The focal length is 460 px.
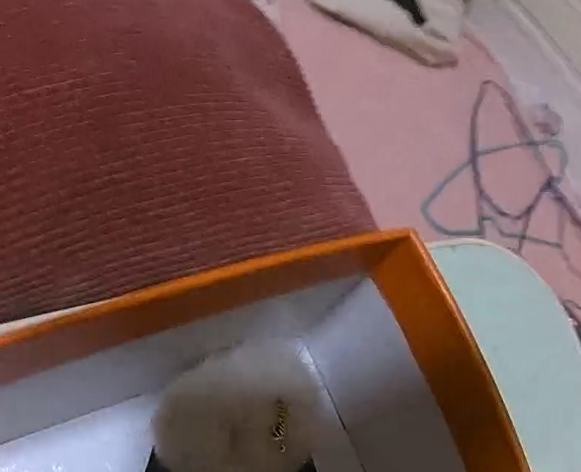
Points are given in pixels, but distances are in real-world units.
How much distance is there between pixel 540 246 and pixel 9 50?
20.56 inches

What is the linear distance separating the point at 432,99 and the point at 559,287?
0.26 meters

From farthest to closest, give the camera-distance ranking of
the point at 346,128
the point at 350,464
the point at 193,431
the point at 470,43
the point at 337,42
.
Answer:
the point at 470,43, the point at 337,42, the point at 346,128, the point at 350,464, the point at 193,431

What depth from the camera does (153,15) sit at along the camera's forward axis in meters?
0.16

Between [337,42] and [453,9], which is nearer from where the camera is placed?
[337,42]

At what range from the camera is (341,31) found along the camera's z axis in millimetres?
536

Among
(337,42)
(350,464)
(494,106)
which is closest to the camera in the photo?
(350,464)

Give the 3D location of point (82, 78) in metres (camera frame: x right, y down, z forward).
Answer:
(-0.063, -0.054, 0.131)

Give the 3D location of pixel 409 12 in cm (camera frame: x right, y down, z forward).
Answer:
(16.9, -31.5, 56.6)

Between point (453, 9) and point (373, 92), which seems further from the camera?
point (453, 9)

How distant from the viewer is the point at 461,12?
24.32 inches

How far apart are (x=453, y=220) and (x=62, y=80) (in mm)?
382

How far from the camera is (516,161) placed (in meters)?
0.54

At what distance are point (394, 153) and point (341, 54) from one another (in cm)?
15.0

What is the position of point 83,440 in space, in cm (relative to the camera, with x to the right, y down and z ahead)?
(-6.0, 5.8, 11.3)

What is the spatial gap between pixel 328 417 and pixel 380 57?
1.613 ft

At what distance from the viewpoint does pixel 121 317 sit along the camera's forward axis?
0.272 ft

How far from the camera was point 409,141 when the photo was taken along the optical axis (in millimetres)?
465

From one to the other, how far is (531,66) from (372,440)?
27.89 inches

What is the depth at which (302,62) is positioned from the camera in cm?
46.9

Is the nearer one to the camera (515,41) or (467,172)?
(467,172)

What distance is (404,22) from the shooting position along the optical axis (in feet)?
1.78

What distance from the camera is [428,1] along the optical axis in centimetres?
58.2
